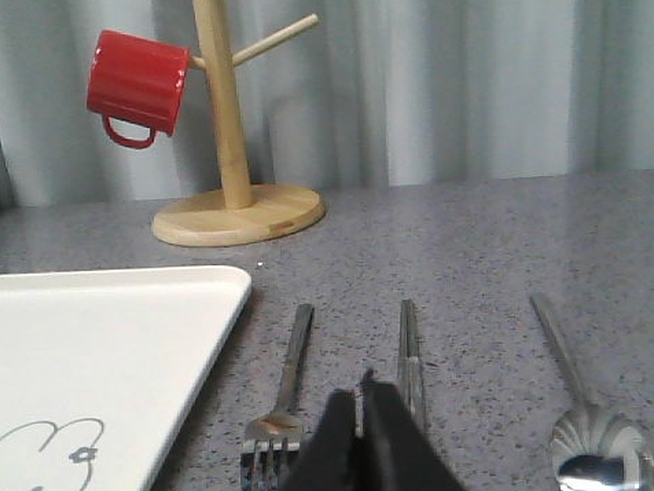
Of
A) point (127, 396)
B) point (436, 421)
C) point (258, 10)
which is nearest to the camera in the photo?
point (436, 421)

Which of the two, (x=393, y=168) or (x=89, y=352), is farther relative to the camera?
(x=393, y=168)

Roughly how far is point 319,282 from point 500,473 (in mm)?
217

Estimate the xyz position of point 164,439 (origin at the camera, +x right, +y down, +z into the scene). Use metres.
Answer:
(-0.066, 0.078, 0.276)

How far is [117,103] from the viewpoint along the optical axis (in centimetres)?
52.9

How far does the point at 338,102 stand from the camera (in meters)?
0.669

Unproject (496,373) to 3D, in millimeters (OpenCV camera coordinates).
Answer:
(83, 62, 328)

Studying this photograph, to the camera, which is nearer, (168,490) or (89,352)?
(168,490)

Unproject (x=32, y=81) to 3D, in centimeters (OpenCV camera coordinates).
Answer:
(-28.9, -16.0, 68.3)

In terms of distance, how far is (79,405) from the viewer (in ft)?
1.096

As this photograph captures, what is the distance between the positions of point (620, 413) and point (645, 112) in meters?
0.444

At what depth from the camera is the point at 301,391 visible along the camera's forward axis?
329 mm

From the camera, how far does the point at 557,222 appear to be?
52.9 cm

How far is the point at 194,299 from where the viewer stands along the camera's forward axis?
443 millimetres

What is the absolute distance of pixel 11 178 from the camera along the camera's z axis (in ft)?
2.334

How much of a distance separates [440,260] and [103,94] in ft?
0.929

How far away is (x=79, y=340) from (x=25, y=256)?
190 millimetres

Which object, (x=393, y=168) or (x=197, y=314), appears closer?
(x=197, y=314)

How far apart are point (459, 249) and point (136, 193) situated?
1.226 ft

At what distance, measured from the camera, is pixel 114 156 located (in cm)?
70.7

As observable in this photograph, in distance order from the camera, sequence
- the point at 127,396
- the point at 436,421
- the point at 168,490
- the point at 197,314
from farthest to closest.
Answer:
the point at 197,314 → the point at 127,396 → the point at 436,421 → the point at 168,490

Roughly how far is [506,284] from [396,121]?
278 mm

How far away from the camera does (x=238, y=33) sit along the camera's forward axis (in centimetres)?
64.1
